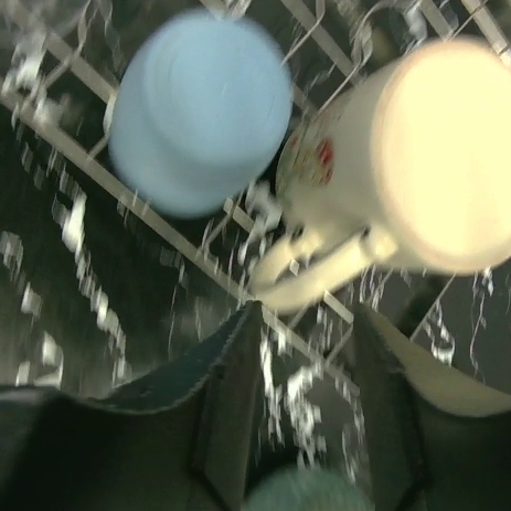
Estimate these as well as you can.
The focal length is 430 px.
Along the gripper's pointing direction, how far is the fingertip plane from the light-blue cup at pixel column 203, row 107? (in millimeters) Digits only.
105

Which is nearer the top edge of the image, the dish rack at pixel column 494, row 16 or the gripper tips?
the dish rack at pixel column 494, row 16

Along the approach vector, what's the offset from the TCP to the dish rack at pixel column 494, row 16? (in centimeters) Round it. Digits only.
28

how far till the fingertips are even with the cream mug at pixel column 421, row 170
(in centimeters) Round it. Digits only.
6

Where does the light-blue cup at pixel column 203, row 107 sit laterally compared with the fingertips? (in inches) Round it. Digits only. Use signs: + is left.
+2

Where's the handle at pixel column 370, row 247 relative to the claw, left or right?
right

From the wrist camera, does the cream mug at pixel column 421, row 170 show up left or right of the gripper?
right

